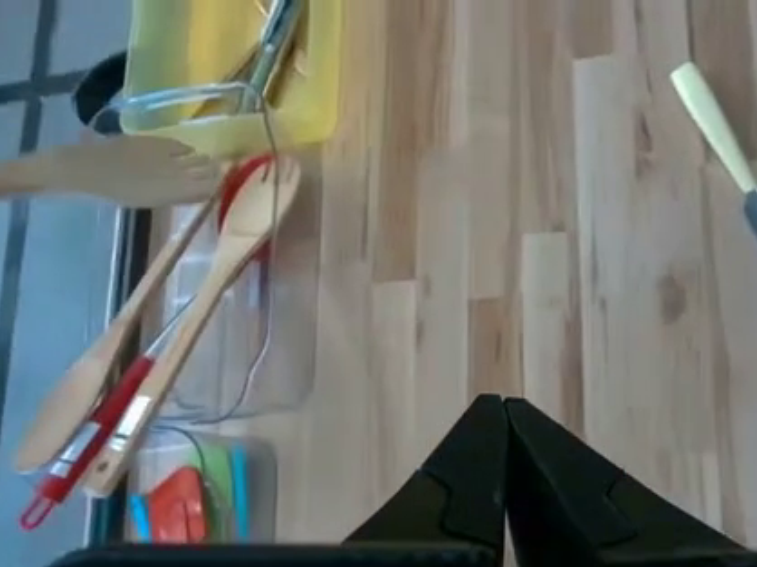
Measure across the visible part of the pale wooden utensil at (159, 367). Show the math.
Actual size ≈ 29.8 cm
Edges: (85, 488), (289, 159)
Apparent size = sqrt((289 - 85)^2 + (488 - 159)^2) = 387 px
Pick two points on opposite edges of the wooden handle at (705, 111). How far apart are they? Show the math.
Actual size ≈ 10.7 cm
Edges: (681, 68), (750, 189)
Apparent size = sqrt((750 - 681)^2 + (189 - 68)^2) = 139 px
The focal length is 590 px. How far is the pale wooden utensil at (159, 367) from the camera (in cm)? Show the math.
Distance = focal length * actual size / apparent size = 590 * 29.8 / 387 = 45.4 cm
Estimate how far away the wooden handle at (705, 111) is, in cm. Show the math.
Distance = focal length * actual size / apparent size = 590 * 10.7 / 139 = 45.4 cm
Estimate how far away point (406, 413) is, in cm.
47.1
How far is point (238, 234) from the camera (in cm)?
47.8
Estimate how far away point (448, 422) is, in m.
0.461
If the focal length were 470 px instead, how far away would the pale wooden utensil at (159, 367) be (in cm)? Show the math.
Distance = focal length * actual size / apparent size = 470 * 29.8 / 387 = 36.2 cm
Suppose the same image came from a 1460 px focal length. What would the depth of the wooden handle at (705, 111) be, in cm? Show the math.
Distance = focal length * actual size / apparent size = 1460 * 10.7 / 139 = 112.4 cm
